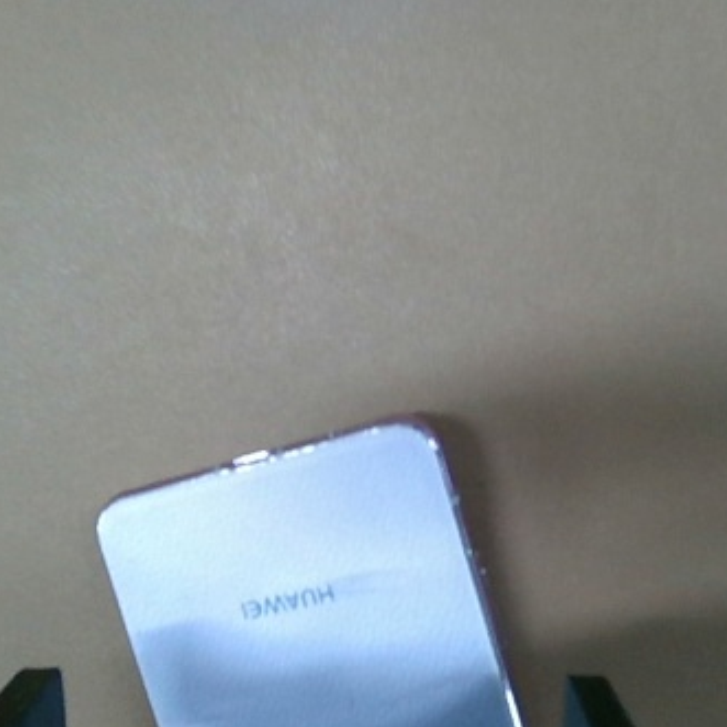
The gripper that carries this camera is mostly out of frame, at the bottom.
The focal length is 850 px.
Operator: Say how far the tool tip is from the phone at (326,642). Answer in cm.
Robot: 1.2cm
